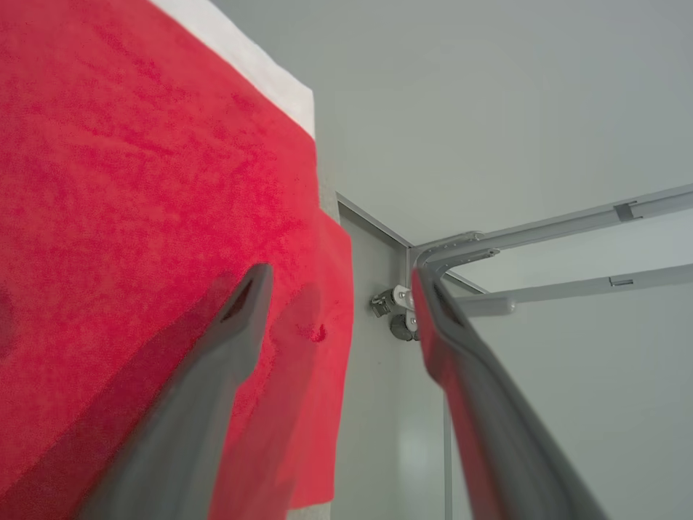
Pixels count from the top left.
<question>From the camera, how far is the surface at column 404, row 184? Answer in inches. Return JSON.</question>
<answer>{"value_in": 26.8}</answer>
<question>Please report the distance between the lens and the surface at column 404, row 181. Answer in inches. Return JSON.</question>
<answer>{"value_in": 26.4}</answer>
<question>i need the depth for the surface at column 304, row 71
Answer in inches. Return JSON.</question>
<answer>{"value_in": 18.6}</answer>
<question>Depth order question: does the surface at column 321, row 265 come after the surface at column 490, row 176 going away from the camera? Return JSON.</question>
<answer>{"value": false}</answer>
